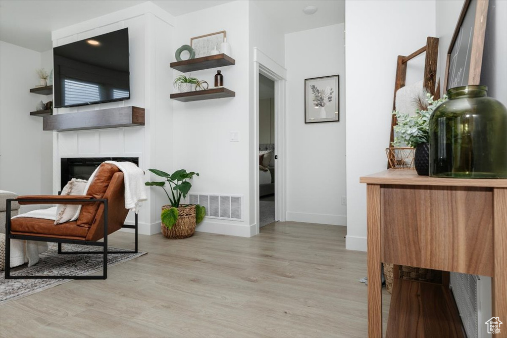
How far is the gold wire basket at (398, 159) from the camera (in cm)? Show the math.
Edges: (386, 157), (414, 157)
Actual size: about 14.4 cm
Size in the image = 414 - 386 = 28 px
Focal length: about 310 px
Depth = focal length * actual size / size in the image = 310 * 14.4 / 28 = 159.4 cm
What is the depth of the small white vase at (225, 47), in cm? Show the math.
Edges: (225, 37), (225, 54)
Actual size: about 19.4 cm
Size in the image = 54 - 37 = 17 px
Depth = focal length * actual size / size in the image = 310 * 19.4 / 17 = 353.8 cm
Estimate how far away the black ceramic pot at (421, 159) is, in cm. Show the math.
Edges: (421, 143), (421, 175)
Actual size: about 11.1 cm
Size in the image = 175 - 143 = 32 px
Depth = focal length * actual size / size in the image = 310 * 11.1 / 32 = 107.5 cm
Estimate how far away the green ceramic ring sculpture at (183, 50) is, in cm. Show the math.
Edges: (174, 53), (195, 53)
Actual size: about 24.3 cm
Size in the image = 195 - 174 = 21 px
Depth = focal length * actual size / size in the image = 310 * 24.3 / 21 = 358.7 cm
